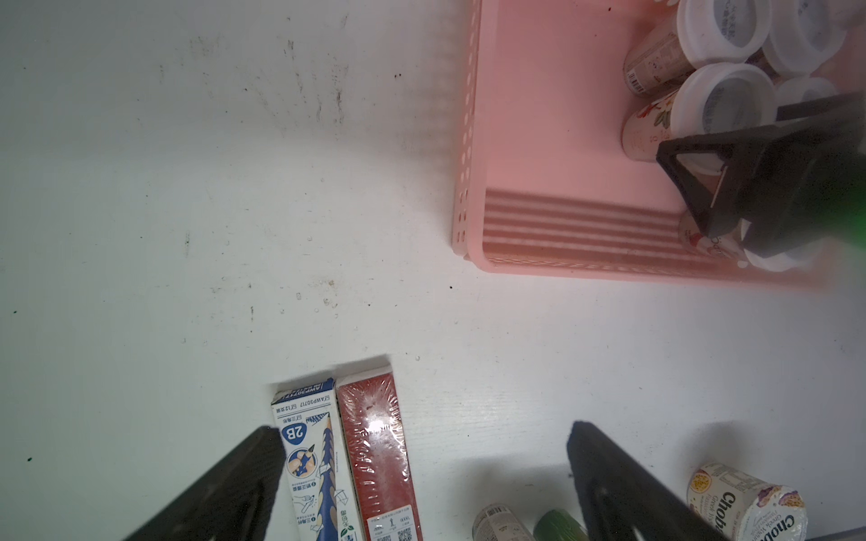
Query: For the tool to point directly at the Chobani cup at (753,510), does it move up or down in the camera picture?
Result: Down.
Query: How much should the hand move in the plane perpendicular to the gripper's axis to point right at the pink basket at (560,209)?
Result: 5.0 inches to the right and 0.1 inches up.
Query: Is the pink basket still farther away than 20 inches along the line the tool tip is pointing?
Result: No.
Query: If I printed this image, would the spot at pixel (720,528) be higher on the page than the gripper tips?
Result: No.
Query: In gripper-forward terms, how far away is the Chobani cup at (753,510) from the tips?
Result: 3.9 inches.
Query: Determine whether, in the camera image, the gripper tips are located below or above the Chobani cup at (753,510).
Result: Above.
